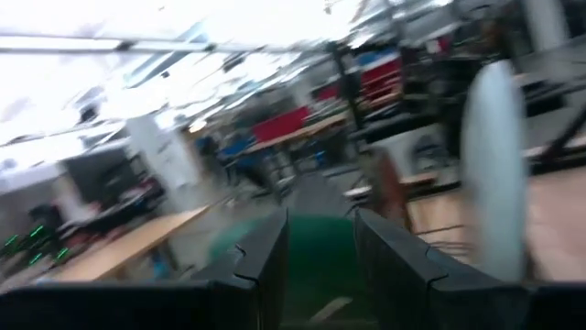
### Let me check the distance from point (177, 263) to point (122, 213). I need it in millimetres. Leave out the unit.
920

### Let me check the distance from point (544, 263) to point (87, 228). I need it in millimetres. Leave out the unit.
2900

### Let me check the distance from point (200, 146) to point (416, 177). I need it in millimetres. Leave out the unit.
4112

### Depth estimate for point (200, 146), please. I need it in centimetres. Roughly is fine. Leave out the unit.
450

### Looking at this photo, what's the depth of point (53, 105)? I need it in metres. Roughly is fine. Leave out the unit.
3.53

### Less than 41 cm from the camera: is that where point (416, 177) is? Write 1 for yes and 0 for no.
0

